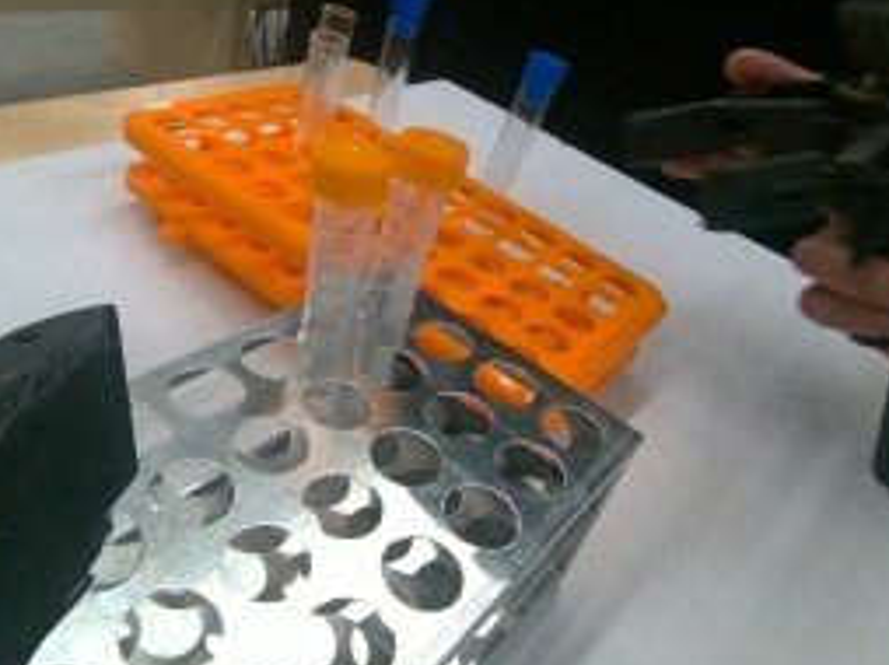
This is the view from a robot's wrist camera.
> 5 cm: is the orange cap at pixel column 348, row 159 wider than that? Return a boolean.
False
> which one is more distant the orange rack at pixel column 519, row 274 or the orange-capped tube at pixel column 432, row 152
The orange rack
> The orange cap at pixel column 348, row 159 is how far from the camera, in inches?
~7.5 in
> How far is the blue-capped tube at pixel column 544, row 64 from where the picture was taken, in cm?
~31.8 cm
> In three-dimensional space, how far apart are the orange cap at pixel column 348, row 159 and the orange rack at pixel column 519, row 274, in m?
~0.149 m
